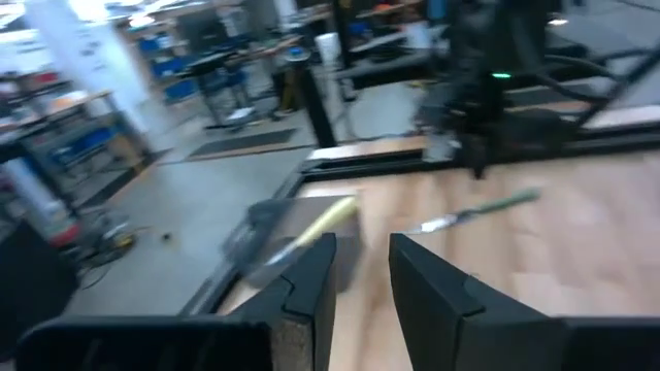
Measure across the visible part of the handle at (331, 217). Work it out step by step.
Actual span ≈ 11.8 cm
Edge pixels: (294, 245), (356, 199)
Span in pixels = √((356 - 294)² + (245 - 199)²) = 77 px
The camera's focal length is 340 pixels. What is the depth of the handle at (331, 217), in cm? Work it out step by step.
Distance from the camera = focal length × actual span / span in pixels = 340 × 11.8 / 77 = 52.1 cm
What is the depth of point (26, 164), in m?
2.706
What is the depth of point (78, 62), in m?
4.182
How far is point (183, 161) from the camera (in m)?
4.148
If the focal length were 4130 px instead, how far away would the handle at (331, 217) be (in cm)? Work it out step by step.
Distance from the camera = focal length × actual span / span in pixels = 4130 × 11.8 / 77 = 632.9 cm
